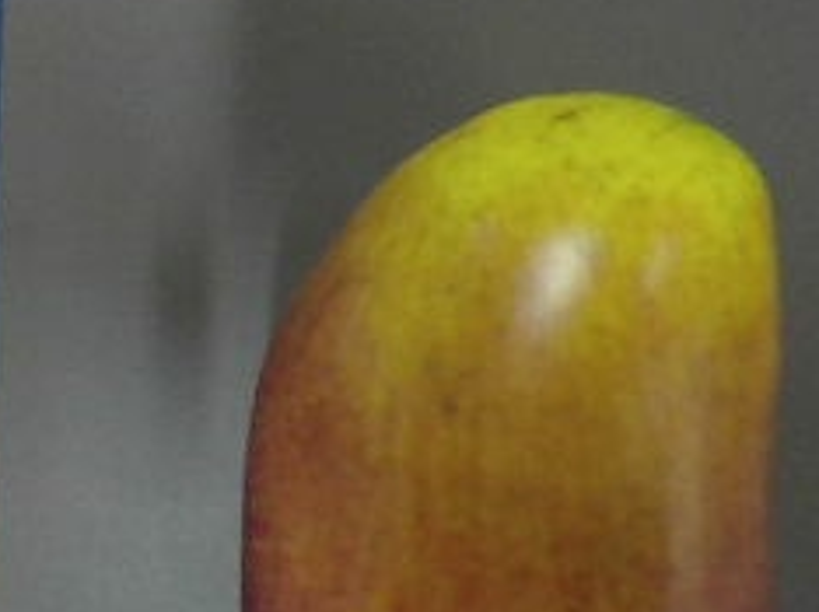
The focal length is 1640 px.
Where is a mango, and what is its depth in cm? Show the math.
Location: (509, 564)
Endpoints: (243, 566), (771, 566)
Apparent span = 771 - 243 = 528 px
Real span: about 5.4 cm
Depth = focal length * real span / apparent span = 1640 * 5.4 / 528 = 16.8 cm
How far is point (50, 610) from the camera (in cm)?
22.4
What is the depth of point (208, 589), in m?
0.223
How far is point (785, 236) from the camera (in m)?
0.216
